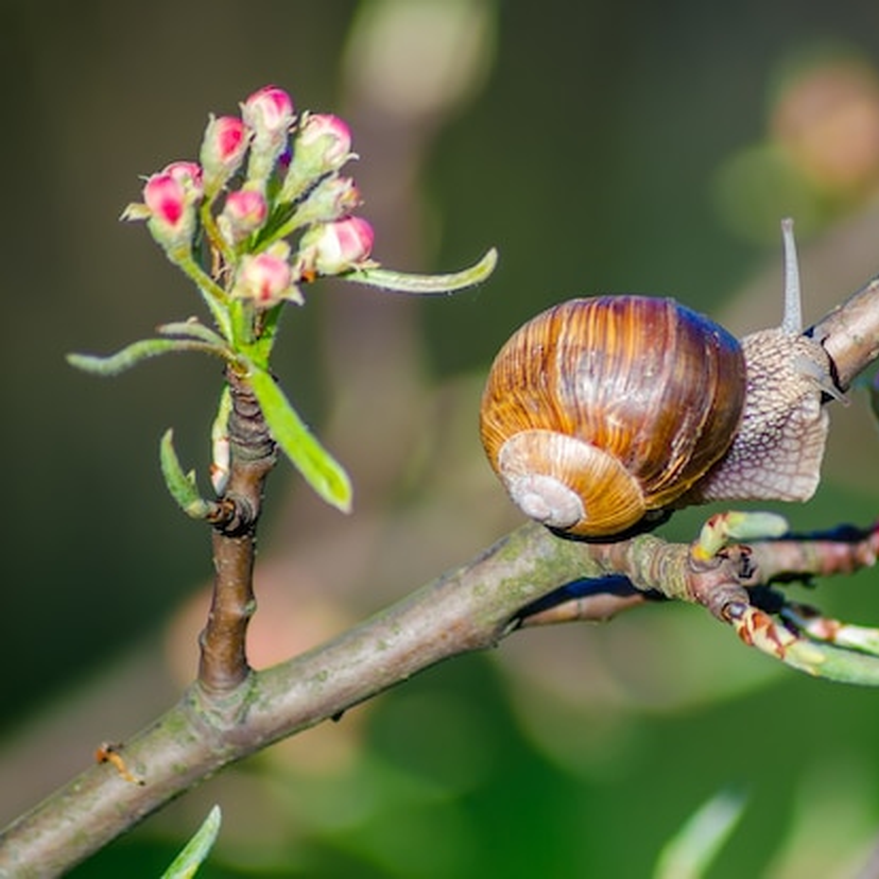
Input: Before the grasp: does the cluster of flower buds near x=262, y=202 fit within a 80mm grip aperture?
Output: yes
Input: Before I go further, how long is the thin branch near x=236, y=544? In millimeters, please.
Output: 49mm
Input: If I'm looking through this camera, how far away is the thin branch near x=236, y=544? In millimeters, please.
Output: 299mm
Input: i need the depth for the cluster of flower buds near x=262, y=202
In millimeters, please.
Output: 286mm
